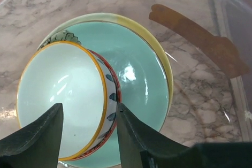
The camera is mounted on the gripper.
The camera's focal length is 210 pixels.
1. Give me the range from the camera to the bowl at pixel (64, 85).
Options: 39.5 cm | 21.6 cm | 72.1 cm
21.6 cm
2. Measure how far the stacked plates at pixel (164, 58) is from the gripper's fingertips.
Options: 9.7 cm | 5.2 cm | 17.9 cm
17.9 cm
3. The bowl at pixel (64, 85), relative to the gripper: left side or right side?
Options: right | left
left
